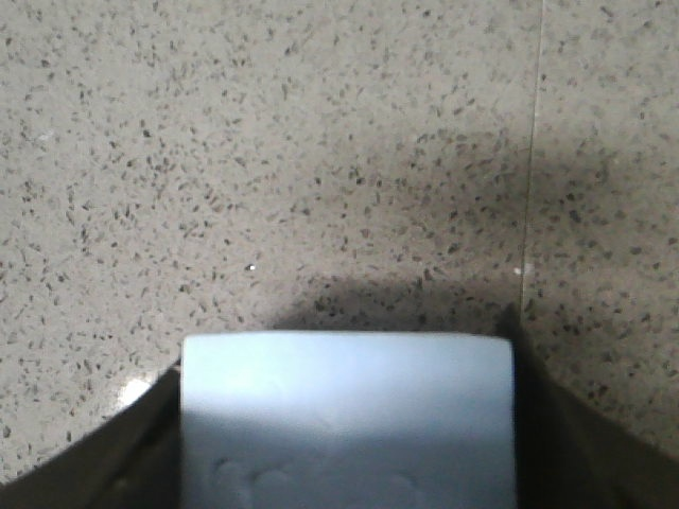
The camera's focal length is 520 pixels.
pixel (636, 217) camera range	0.148 m
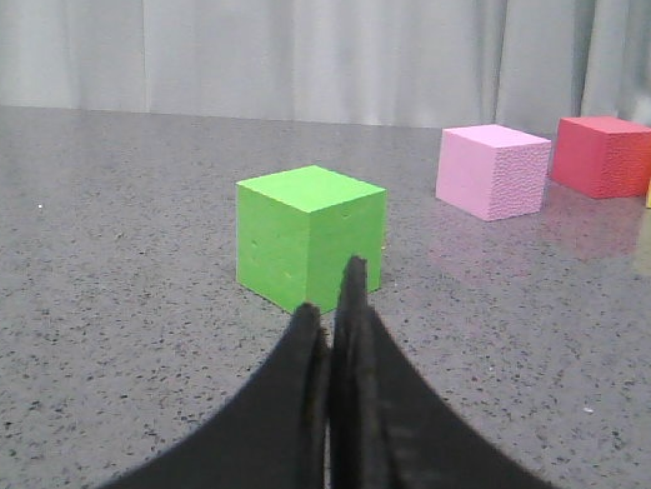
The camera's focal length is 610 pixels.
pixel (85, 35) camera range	0.756 m
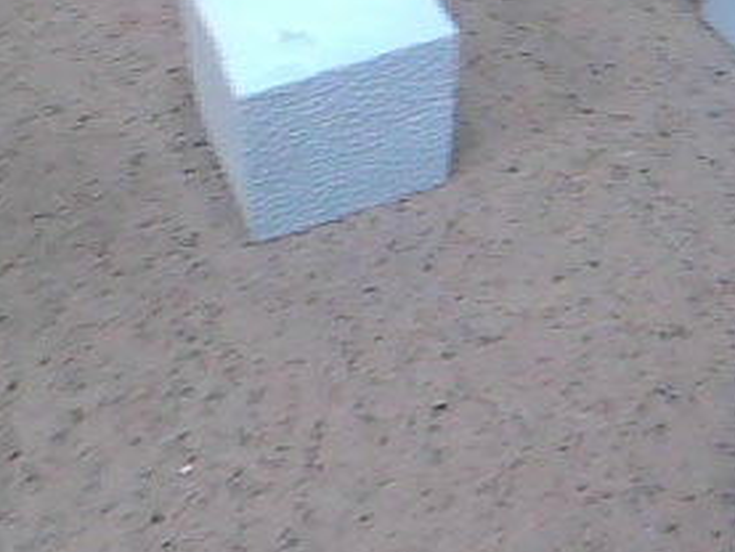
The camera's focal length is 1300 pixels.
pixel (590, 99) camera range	0.397 m
